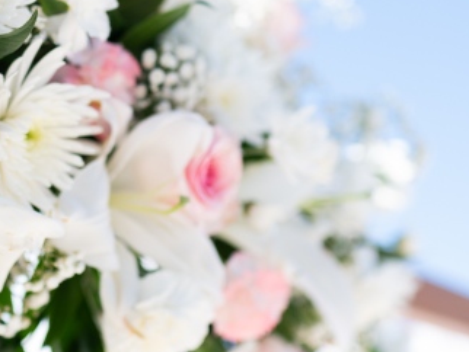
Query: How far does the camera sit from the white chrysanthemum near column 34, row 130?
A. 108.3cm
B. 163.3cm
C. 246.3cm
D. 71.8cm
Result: D
